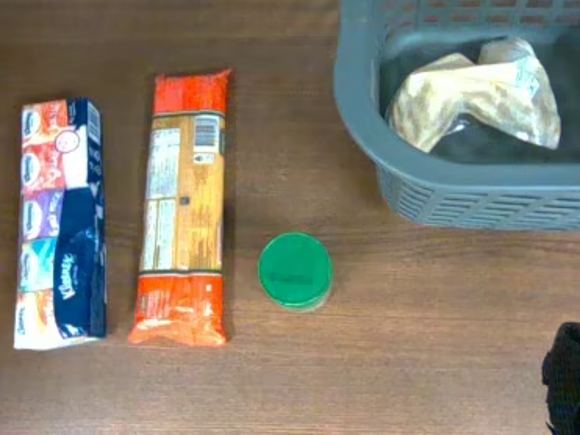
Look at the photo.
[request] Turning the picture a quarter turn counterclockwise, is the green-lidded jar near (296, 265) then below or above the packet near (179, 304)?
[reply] Above
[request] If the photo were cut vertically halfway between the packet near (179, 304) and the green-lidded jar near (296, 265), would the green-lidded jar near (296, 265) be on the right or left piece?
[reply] Right
